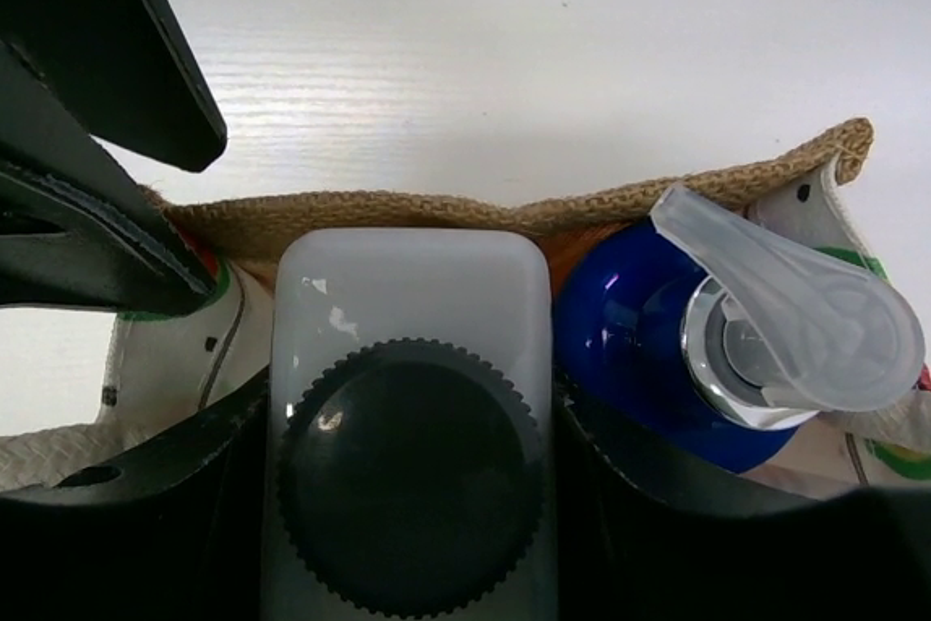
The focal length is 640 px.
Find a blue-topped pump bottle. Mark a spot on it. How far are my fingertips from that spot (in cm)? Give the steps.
Where the fingertips would meet: at (412, 357), depth ≈ 14.9 cm
Blue-topped pump bottle: at (704, 323), depth ≈ 9.8 cm
Forward = object depth - fingertip depth = 9.8 - 14.9 = -5.1 cm
Right of the fingertips ≈ 4.6 cm
Down from the fingertips ≈ -1.2 cm
Straight-line distance = √(forward² + right² + down²) = √((-5.1)² + 4.6² + (-1.2)²) = 7.0 cm
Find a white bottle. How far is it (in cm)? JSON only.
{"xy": [412, 492], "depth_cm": 7.7}
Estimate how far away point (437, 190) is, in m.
0.267
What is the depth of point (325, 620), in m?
0.092
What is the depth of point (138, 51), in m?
0.101
